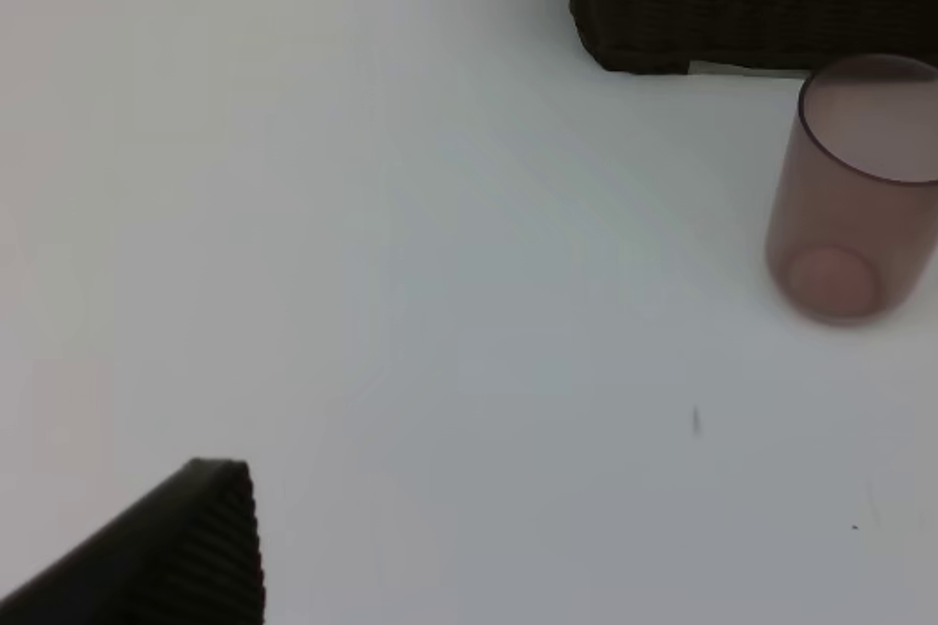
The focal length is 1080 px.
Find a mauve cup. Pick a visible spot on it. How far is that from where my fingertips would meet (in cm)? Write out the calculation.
Where the fingertips would meet: at (611, 486), depth ≈ 12.4 cm
Mauve cup: at (890, 136), depth ≈ 42.3 cm
Ahead = object depth − fingertip depth = 42.3 − 12.4 = 29.9 cm
Right of the fingertips ≈ 11.7 cm
Down from the fingertips ≈ -6.4 cm
Distance = √(ahead² + right² + down²) = √(29.9² + 11.7² + (-6.4)²) = 32.7 cm
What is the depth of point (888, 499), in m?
0.397
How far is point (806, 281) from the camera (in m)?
0.428
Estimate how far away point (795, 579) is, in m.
0.375
